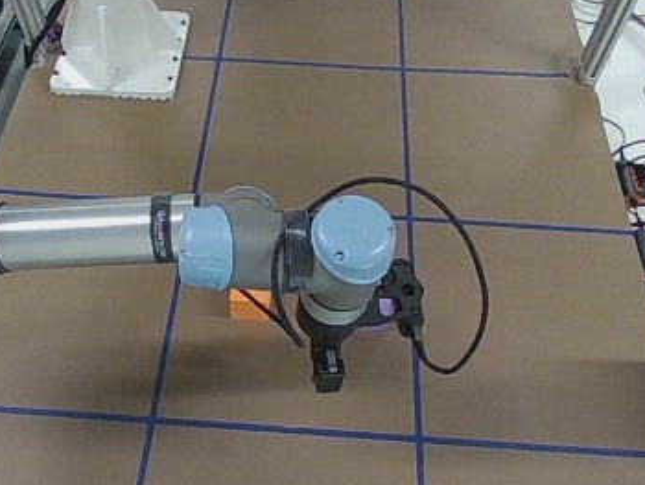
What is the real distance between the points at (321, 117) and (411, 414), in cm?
62.9
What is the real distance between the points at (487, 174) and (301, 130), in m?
0.370
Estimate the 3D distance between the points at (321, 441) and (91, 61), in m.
0.926
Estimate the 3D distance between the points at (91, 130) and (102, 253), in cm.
69.3
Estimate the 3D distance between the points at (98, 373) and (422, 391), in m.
0.502
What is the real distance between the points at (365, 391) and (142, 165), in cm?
60.1
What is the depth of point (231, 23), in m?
1.550
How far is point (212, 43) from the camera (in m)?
1.510
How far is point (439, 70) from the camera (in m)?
1.456
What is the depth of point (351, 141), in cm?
134.4
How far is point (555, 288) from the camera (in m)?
1.151
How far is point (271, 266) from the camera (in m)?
0.604
